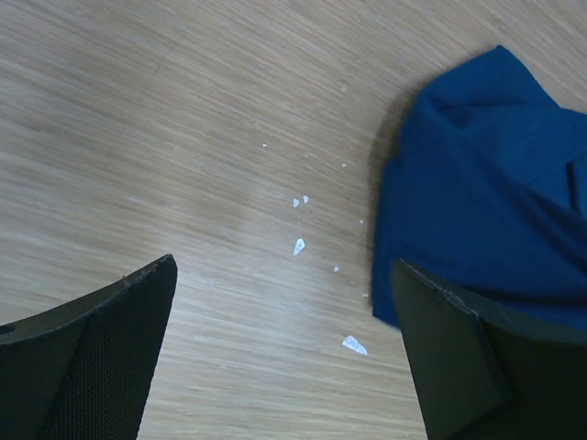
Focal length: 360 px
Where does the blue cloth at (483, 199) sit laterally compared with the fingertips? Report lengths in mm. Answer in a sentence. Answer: Measured sideways from the fingers, the position of the blue cloth at (483, 199) is 190 millimetres right.
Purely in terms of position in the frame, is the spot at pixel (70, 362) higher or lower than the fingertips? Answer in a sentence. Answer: In the frame, the spot at pixel (70, 362) appears lower than the fingertips.
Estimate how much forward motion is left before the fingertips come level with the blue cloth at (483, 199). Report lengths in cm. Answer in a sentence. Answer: Projected onto the approach axis, the distance from the fingertips to the blue cloth at (483, 199) comes to 15.7 centimetres.
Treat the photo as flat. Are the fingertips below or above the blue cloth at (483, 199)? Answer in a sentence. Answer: In the photo, the fingertips are below the blue cloth at (483, 199).
